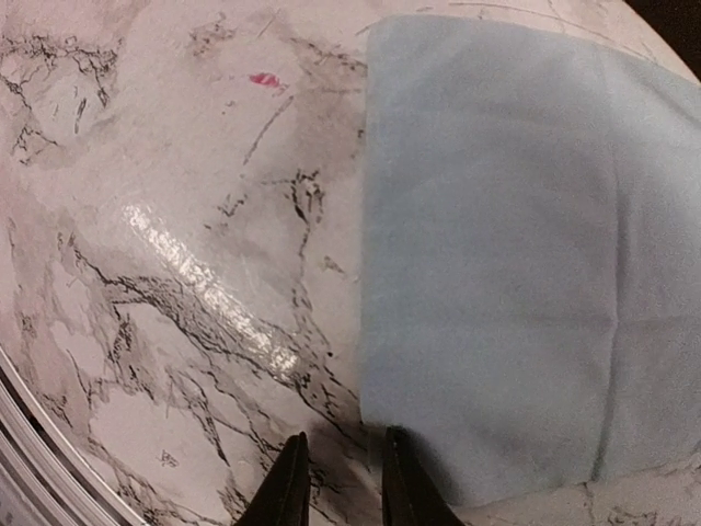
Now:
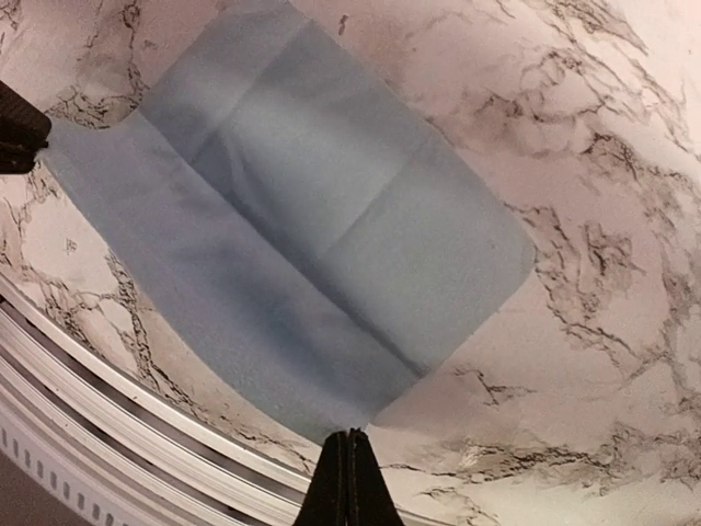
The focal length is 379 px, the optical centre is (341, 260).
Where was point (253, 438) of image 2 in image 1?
out of view
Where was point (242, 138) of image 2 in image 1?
[434, 442]
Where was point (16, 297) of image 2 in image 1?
[74, 455]
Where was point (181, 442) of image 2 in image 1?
out of view
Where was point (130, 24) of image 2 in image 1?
[304, 213]
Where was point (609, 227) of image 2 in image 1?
[686, 519]
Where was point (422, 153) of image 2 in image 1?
[589, 478]
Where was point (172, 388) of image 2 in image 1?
out of view
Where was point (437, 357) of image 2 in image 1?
out of view
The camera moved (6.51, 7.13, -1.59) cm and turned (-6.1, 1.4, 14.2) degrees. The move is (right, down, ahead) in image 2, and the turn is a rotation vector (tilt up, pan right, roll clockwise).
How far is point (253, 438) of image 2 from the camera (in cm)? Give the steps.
Same point in image 1: out of view, so can't triangulate
Depth by eye ≈ 13.1 cm
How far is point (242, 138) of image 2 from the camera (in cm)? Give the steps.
Same point in image 1: (434, 442)
Lens distortion: too large to triangulate
Depth by eye ≈ 11.5 cm
